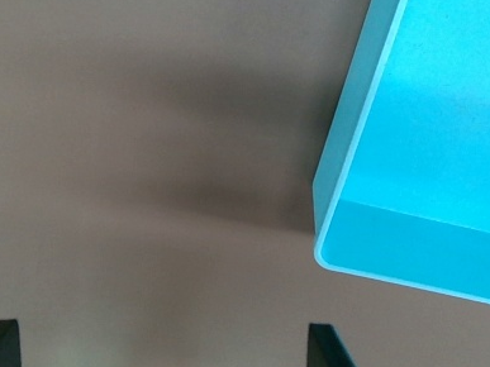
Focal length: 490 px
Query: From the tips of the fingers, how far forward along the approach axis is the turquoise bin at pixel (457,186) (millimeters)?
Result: 243 millimeters
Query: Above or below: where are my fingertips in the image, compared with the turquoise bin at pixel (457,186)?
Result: below
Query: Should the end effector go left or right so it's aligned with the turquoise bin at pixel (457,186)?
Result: right
